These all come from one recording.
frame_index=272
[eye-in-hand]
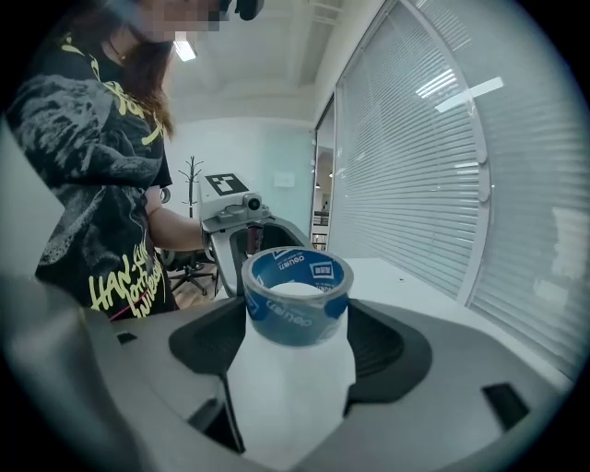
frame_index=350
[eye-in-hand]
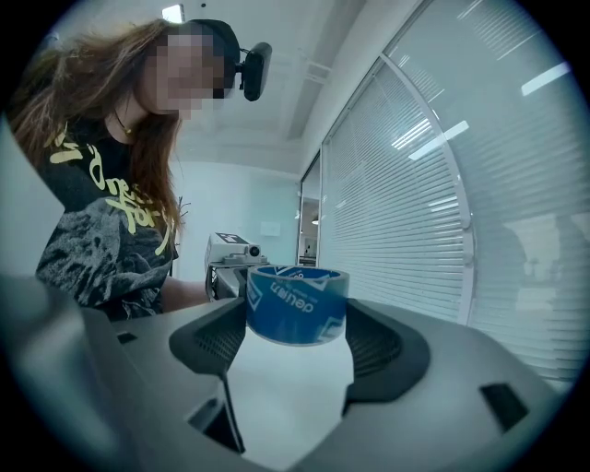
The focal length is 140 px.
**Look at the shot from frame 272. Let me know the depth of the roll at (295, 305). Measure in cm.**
7.2 centimeters.

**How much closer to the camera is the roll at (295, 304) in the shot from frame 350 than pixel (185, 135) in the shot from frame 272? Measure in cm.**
162.1 centimeters.

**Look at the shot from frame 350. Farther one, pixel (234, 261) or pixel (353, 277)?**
Pixel (353, 277).

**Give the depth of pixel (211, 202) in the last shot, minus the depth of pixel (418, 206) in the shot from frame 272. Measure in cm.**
155.4 centimeters.

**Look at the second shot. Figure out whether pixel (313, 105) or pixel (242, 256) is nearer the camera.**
Pixel (242, 256).

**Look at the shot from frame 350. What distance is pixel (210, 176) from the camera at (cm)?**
201.0 centimeters.

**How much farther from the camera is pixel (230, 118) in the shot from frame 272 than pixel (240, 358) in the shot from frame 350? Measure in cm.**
149.8 centimeters.

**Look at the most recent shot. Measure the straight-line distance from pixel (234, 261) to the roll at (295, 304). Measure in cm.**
15.9 centimeters.

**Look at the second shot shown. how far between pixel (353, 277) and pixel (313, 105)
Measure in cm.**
266.4 centimeters.

